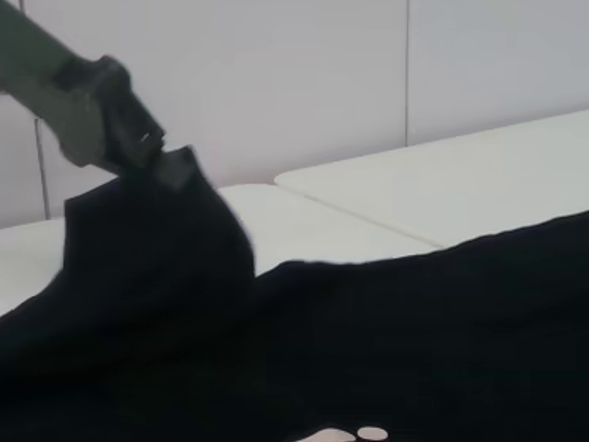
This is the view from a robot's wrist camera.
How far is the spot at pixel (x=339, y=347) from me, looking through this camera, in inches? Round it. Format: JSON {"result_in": 21}
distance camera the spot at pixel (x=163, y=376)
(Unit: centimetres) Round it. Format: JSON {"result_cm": 51}
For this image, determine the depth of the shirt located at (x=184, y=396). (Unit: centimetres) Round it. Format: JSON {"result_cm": 48}
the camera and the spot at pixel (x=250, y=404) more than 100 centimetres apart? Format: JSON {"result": false}
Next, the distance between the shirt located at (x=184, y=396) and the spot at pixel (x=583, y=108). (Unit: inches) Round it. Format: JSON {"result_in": 31}
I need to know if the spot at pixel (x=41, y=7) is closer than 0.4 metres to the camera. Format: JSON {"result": false}
